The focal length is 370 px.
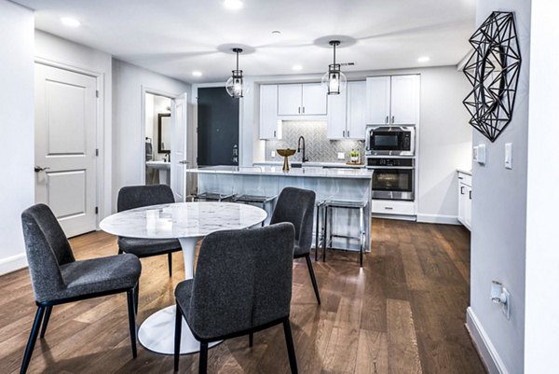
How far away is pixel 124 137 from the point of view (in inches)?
217

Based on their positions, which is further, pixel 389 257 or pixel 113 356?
pixel 389 257

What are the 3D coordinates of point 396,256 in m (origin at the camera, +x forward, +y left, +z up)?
(3.94, -1.26, -0.74)

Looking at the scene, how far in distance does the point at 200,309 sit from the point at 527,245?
1247 millimetres

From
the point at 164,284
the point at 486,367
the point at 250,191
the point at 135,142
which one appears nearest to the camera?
the point at 486,367

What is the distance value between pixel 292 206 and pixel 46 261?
1.63 meters

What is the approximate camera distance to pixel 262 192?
4.41 meters

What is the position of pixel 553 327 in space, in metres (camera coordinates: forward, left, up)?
(1.29, -0.97, -0.50)

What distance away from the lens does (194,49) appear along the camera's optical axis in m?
4.85

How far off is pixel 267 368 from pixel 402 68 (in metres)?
5.16

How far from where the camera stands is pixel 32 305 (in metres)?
2.64

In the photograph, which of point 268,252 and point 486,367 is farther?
point 486,367

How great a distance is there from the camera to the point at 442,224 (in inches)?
224

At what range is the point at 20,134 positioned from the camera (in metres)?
3.46

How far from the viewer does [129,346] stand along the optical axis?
209 cm

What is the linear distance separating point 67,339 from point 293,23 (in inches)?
134

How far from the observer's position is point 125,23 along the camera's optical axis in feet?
12.7

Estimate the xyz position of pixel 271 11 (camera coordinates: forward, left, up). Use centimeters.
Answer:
(351, 8, 168)

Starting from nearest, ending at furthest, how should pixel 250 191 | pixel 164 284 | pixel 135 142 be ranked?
pixel 164 284 → pixel 250 191 → pixel 135 142

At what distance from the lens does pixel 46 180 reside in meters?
4.28

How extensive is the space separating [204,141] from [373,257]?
438 cm

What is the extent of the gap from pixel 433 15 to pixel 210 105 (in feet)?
14.7
